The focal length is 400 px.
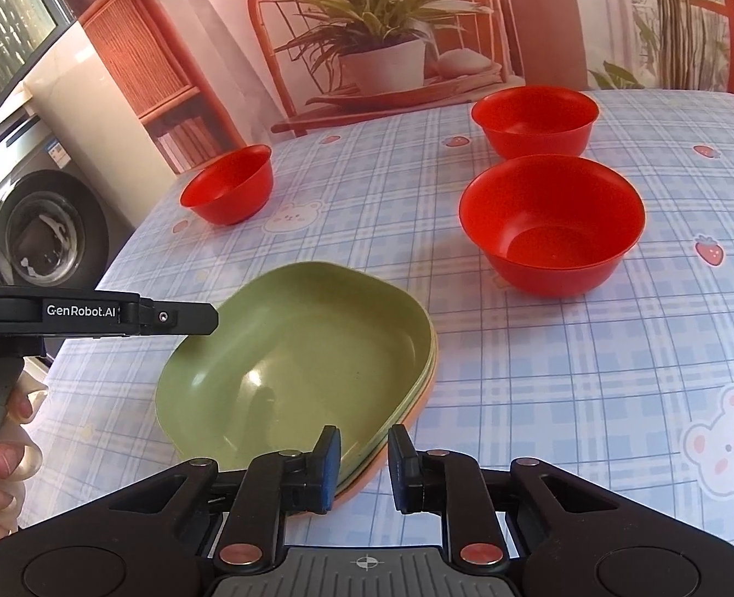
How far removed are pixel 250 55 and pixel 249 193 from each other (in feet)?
1.32

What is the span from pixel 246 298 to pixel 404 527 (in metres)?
0.15

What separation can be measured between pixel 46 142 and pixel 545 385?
164.1cm

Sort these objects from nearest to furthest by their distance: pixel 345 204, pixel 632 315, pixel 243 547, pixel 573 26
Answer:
pixel 243 547, pixel 632 315, pixel 345 204, pixel 573 26

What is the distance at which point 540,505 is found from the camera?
65mm

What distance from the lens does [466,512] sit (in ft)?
0.21

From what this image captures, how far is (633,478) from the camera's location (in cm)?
16.0

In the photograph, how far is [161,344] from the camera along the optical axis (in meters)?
0.36

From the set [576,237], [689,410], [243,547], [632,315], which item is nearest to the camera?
[243,547]

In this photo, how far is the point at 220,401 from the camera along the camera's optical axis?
0.21m

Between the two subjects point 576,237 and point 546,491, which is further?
point 576,237

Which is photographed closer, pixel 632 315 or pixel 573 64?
pixel 632 315

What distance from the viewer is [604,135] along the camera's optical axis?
35.8 cm

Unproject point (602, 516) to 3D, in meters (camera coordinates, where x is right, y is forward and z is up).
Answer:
(0.043, 0.057, -0.038)

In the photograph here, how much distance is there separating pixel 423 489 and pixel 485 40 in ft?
2.28

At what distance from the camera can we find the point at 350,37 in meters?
0.59

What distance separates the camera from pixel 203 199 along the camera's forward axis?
0.47m

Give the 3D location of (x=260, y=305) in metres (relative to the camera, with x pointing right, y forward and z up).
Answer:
(-0.063, 0.238, -0.004)

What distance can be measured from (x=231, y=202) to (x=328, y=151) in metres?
0.16

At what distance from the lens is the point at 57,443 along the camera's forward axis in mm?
317

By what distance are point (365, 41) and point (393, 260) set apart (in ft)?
1.59

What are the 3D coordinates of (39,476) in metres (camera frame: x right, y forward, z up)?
(-0.343, 0.295, -0.175)

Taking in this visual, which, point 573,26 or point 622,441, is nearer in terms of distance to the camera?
point 622,441
